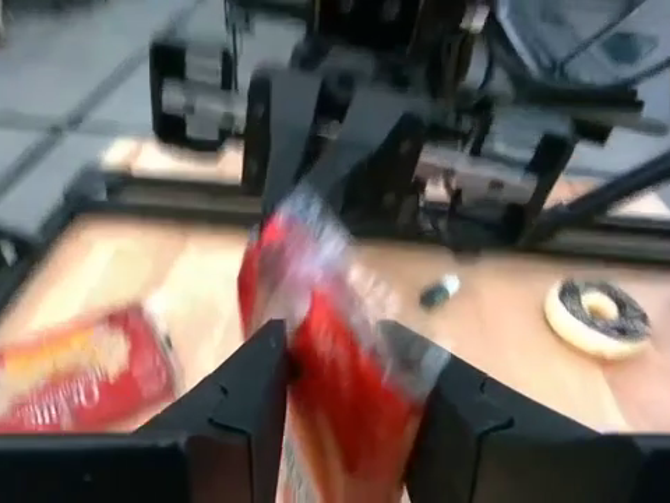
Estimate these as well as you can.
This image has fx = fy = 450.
If the fingertips moved straight toward the red popcorn packet located at [67, 382] and could travel 20 centimetres, would they fall short of it? Reply YES or NO.
YES
Imagine someone sliding the snack packet located at [365, 375] over to the red popcorn packet located at [67, 382]. Right or left, in the image?
left
Imagine the robot picked up the red popcorn packet located at [67, 382] and placed it at the snack packet located at [365, 375]. Would it have moved the object closer to the camera or farther from the camera?
closer
